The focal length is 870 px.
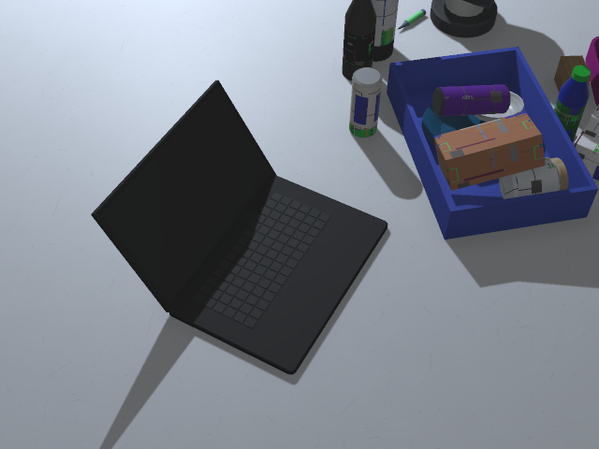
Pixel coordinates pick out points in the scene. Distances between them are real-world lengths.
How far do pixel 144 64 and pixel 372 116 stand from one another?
0.499 m

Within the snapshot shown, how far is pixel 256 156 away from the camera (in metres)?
1.527

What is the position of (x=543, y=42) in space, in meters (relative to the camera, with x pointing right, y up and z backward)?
(0.512, 0.382, -1.825)

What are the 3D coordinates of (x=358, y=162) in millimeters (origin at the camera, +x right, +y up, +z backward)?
(110, 115, -1602)

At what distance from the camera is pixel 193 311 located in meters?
1.377

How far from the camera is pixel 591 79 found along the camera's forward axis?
173.6 centimetres

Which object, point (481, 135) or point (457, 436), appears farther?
point (481, 135)

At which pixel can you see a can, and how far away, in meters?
(365, 102), 1.567 meters

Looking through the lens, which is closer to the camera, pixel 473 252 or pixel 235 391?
pixel 235 391

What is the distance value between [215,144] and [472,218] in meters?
0.447

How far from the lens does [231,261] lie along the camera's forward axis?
4.720 ft

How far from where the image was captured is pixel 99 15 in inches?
73.76

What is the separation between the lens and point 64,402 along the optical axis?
1287 mm

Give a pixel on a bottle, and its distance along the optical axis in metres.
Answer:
(573, 100), 1.544 metres

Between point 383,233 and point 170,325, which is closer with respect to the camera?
point 170,325

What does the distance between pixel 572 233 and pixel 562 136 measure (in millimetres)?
179

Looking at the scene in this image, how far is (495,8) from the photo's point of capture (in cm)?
184.0

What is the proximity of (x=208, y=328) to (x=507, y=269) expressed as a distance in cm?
50.5

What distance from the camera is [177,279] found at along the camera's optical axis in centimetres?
138.8
